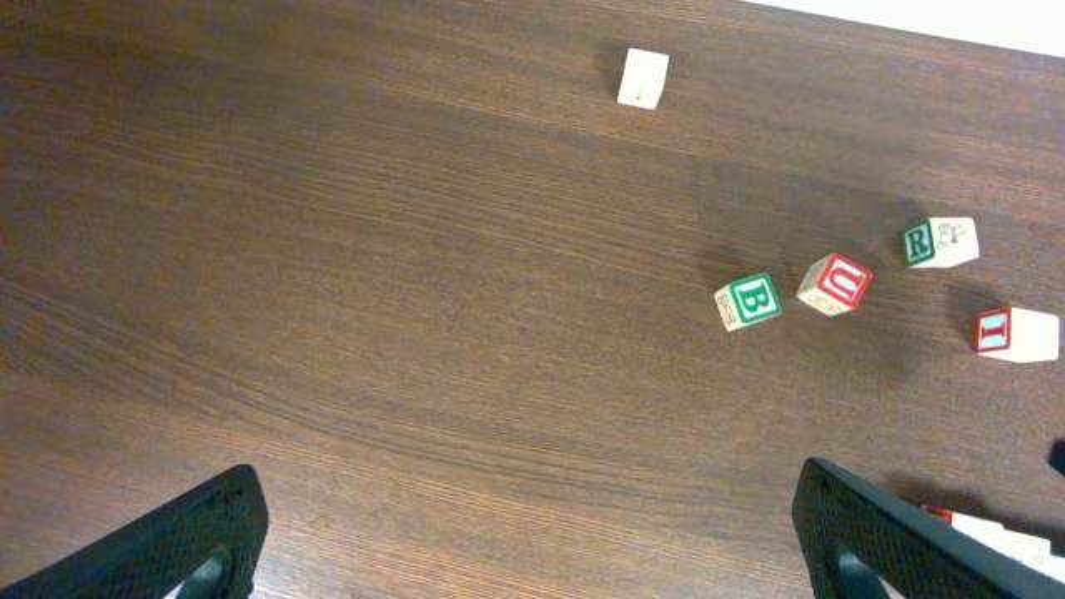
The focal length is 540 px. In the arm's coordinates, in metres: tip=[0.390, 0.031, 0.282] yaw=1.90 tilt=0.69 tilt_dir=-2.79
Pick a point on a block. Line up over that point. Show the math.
Block: pixel (834, 285)
Where the gripper would land: (537, 444)
Gap right in the picture ≈ 0.203 m
Gap up in the picture ≈ 0.108 m
Picture right, in the arm's axes = (cos(yaw), sin(yaw)) = (cos(1.90), sin(1.90)) = (-0.323, 0.946)
Picture up, in the arm's axes = (-sin(yaw), cos(yaw)) = (-0.946, -0.323)
Move = gap right × picture right + gap up × picture up = 0.203 × (-0.323, 0.946) + 0.108 × (-0.946, -0.323) = (-0.168, 0.157) m
New position = tip + move = (0.390, 0.031) + (-0.168, 0.157) = (0.222, 0.188) m
Distance to move = √((-0.168)² + 0.157²) = 0.230 m
Lined up already (within 0.02 m)? 0.230 ≥ 0.02, so no
